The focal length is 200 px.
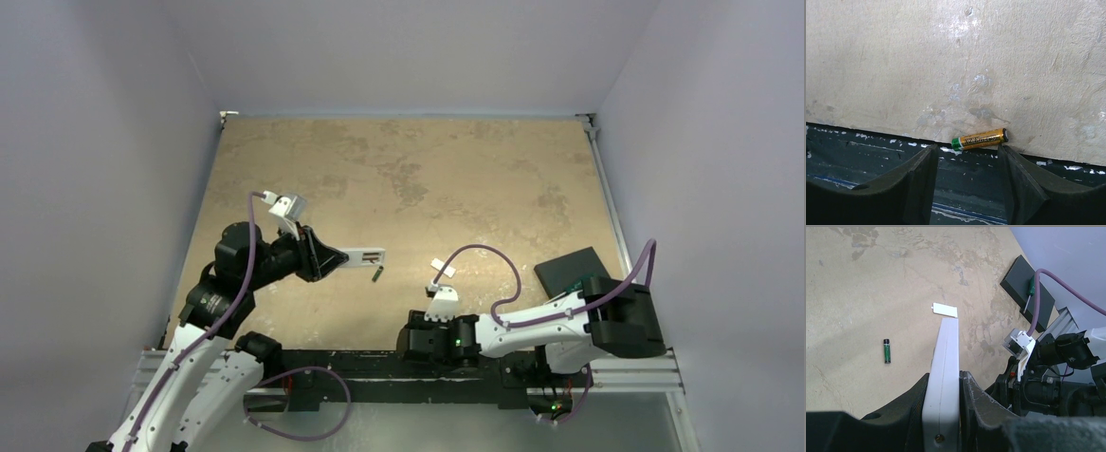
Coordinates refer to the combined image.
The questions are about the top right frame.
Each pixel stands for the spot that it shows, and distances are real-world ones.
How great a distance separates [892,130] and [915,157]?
0.07 metres

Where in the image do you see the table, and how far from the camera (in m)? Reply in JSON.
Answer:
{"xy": [909, 70], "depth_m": 0.160}

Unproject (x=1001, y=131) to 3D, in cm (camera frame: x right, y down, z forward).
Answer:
(3.3, 1.3, 14.3)

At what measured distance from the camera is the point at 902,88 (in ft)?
0.55

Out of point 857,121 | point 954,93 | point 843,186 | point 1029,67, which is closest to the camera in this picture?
point 1029,67

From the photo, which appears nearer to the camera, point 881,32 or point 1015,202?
point 1015,202

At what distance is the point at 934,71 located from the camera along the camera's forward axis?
0.500ft

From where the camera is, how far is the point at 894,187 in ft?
0.25

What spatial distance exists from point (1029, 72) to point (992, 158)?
2.76 inches

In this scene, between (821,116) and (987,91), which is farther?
(821,116)

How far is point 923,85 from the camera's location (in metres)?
0.16

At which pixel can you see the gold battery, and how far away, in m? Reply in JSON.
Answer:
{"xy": [980, 139], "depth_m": 0.149}

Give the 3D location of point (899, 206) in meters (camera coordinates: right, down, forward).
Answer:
(-0.020, 0.033, 0.072)

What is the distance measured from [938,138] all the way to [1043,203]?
118mm

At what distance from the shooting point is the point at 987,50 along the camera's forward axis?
13.3cm

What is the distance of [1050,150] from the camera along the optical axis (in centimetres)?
13.8

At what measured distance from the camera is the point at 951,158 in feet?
0.55

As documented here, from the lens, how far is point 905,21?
5.84 inches

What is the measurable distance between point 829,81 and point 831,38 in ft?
0.13
